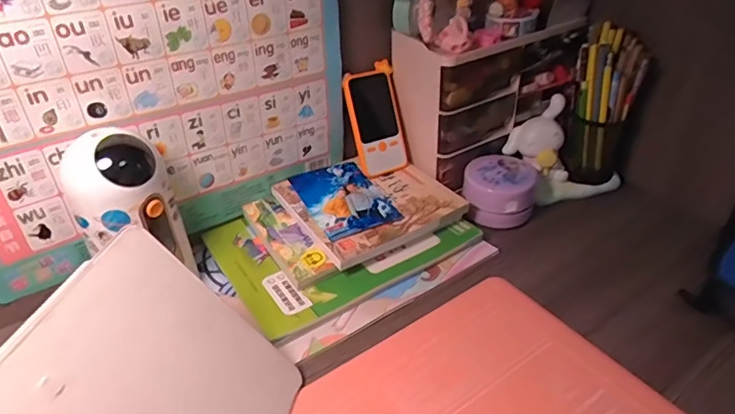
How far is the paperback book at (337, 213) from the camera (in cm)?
58.5
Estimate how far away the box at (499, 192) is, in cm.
60.4
